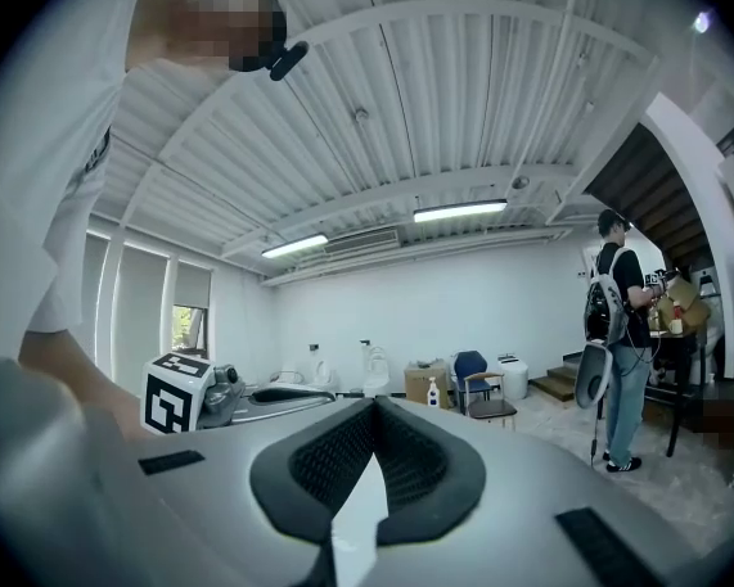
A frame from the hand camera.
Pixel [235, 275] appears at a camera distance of 348cm.
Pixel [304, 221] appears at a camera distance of 238cm.
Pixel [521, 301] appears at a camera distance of 276cm.
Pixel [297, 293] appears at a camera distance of 415cm.
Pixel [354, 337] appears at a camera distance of 357cm.
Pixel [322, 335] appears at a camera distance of 379cm.
